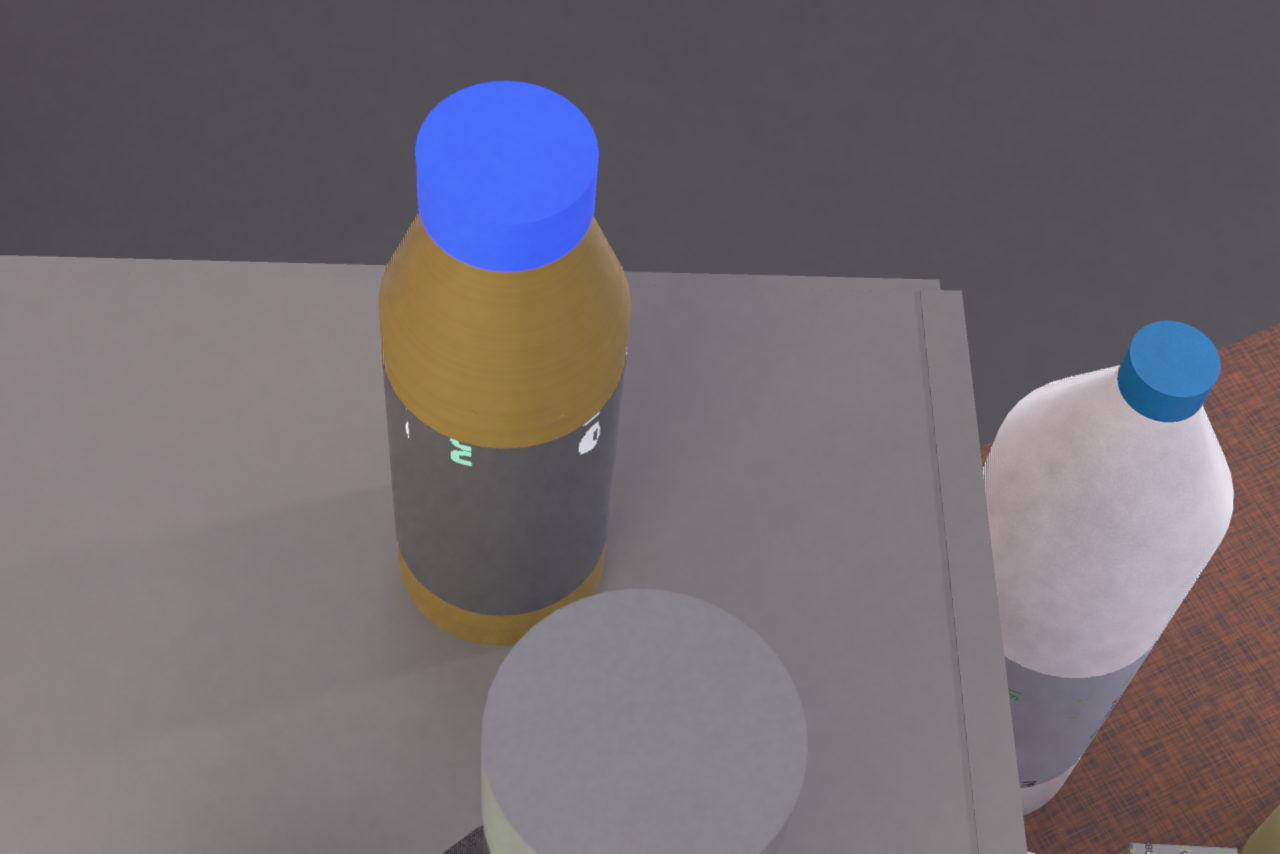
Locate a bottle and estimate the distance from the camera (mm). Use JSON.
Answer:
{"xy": [1099, 536], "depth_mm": 707}

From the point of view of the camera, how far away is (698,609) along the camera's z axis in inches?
7.65

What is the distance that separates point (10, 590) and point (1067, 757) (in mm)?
536

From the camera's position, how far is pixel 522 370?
1.167 ft

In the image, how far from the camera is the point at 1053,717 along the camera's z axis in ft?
2.672

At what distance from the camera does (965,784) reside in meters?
0.435

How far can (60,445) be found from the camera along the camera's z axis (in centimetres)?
46.3

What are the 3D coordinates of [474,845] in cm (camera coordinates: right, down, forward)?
(-2.1, 5.2, 25.4)

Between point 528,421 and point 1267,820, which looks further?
point 1267,820

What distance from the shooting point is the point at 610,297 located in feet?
1.190

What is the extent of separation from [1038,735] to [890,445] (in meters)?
0.387

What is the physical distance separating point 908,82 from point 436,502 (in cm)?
160.7

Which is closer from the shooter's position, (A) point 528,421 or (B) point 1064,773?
(A) point 528,421

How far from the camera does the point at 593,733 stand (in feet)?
0.614

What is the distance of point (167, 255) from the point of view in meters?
1.781

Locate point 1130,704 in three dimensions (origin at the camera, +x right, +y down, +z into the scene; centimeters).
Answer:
(22.7, 12.9, 94.9)

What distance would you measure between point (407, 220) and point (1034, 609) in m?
1.153

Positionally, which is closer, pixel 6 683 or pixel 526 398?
pixel 526 398
